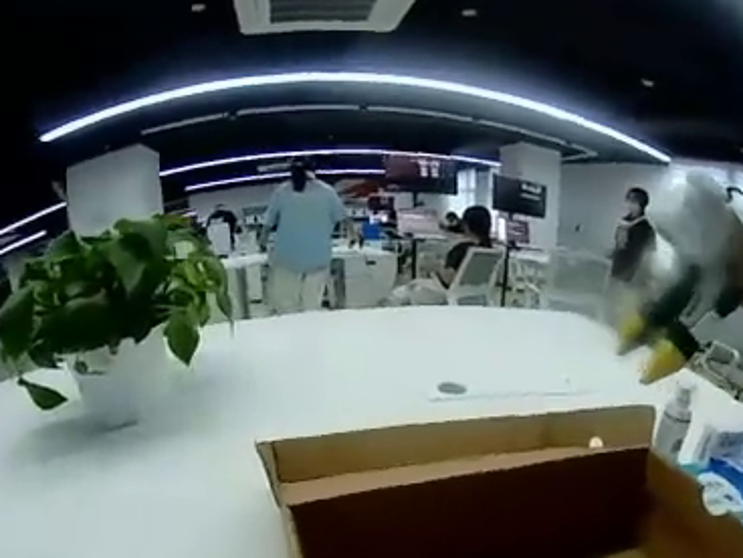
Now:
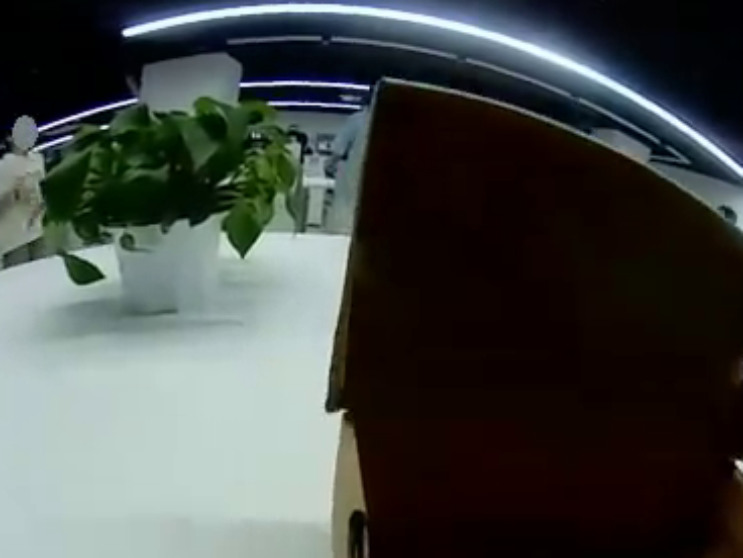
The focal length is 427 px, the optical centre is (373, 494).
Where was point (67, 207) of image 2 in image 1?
[21, 341]
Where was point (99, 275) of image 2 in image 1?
[62, 399]
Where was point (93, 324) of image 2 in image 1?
[63, 444]
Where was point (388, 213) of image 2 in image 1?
moved
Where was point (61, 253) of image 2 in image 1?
[23, 382]
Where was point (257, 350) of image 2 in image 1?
[216, 449]
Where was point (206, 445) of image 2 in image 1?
[186, 546]
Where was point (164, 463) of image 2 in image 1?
out of view
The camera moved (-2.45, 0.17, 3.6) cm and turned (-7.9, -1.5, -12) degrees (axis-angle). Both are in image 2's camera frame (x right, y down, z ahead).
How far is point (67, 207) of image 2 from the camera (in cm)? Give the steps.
Same point in image 1: (21, 341)
Lens distortion: too large to triangulate
Estimated depth ≈ 28.2 cm
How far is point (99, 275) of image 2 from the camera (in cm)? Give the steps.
Same point in image 1: (62, 399)
Lens distortion: too large to triangulate
Estimated depth ≈ 44.4 cm
